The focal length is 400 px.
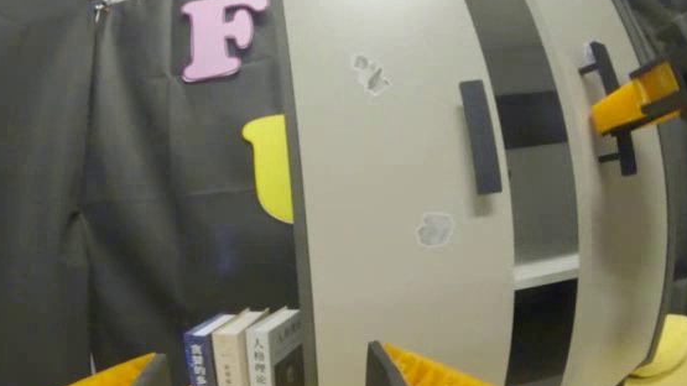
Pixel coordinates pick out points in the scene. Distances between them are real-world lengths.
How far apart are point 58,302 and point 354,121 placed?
0.991 metres

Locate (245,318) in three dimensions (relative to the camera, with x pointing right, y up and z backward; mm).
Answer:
(-167, -262, -671)

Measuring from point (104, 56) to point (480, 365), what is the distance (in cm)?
148.1

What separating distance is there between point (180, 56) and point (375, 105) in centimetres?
94.0

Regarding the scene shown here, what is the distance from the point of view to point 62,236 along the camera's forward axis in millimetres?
931

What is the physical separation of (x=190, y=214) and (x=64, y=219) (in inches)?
15.25

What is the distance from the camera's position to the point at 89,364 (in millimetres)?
911

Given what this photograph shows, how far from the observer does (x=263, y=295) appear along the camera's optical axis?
1071mm

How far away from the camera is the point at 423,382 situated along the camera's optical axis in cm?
12.5

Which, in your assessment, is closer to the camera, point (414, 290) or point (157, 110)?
point (414, 290)

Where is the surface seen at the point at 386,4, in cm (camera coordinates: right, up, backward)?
(7.4, 30.1, -50.6)

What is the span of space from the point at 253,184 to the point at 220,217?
14.2 centimetres

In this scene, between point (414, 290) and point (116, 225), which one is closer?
point (414, 290)

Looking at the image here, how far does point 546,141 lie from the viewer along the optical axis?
2.594 ft

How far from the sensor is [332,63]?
513 millimetres

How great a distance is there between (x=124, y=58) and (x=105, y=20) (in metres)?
0.246

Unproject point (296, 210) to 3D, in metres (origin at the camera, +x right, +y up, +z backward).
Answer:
(-0.061, -0.027, -0.513)

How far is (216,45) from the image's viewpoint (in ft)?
3.775

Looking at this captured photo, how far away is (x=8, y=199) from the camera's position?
2.468ft

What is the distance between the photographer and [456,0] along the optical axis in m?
0.493

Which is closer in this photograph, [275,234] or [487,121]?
[487,121]
